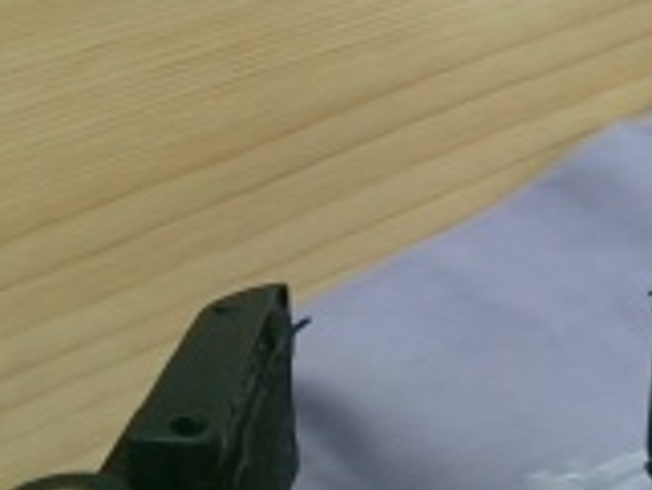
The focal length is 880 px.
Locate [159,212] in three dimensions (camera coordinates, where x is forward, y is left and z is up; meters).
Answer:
(0.192, 0.035, 0.007)

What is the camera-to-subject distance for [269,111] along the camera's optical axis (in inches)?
8.06

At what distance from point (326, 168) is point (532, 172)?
4.5cm

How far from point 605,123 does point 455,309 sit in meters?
0.061

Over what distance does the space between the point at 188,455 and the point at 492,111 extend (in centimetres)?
14.7

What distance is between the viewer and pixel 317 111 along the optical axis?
204mm

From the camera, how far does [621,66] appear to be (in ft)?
0.677

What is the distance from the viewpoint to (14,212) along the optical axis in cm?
19.4

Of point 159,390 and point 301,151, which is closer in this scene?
point 159,390

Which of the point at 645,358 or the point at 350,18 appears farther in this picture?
the point at 350,18

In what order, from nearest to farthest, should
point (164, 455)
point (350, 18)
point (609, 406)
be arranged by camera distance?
point (164, 455) → point (609, 406) → point (350, 18)

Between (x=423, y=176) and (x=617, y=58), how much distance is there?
0.190 ft

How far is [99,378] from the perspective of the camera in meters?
0.172

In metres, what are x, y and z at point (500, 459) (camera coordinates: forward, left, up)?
(0.152, -0.031, -0.038)

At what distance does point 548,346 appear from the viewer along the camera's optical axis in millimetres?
165

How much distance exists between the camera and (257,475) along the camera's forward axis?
0.084 meters

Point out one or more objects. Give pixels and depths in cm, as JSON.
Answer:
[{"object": "counter", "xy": [30, 62], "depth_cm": 21.6}]

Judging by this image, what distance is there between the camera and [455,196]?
0.623ft
